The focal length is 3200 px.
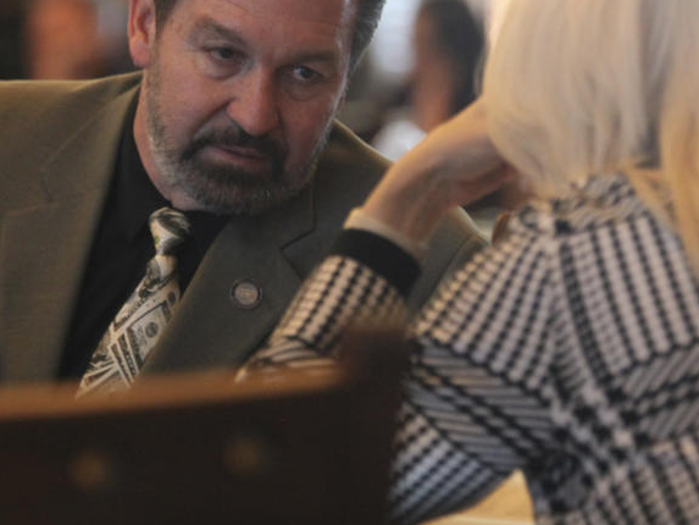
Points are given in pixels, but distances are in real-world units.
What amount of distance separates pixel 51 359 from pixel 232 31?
0.47m

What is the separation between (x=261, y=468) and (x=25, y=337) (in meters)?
2.48

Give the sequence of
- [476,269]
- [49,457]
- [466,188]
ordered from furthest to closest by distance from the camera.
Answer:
[466,188] → [476,269] → [49,457]

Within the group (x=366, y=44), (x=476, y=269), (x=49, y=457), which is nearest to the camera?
(x=49, y=457)

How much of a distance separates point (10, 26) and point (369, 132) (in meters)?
8.16

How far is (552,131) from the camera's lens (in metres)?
3.05

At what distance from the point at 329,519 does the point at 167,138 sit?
8.33 feet

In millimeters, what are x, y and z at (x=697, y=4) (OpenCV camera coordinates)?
(328, -243, 3005)

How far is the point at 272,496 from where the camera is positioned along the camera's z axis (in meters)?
1.63

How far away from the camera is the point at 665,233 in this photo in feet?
9.30

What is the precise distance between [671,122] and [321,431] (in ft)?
4.60

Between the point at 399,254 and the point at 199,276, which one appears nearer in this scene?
the point at 399,254

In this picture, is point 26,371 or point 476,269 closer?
point 476,269

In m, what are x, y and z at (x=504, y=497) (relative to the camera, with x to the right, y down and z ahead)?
(0.20, 0.31, 4.21)

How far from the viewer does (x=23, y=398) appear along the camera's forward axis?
63.2 inches

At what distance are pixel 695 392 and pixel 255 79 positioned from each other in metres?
1.36

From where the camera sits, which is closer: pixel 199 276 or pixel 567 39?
pixel 567 39

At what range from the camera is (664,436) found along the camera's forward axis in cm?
283

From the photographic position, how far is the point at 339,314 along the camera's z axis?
3191mm

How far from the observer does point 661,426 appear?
283 centimetres

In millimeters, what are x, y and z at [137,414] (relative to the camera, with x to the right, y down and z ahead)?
(-106, 76, 1605)

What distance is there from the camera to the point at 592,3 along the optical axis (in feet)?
9.86

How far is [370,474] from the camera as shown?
1.65m
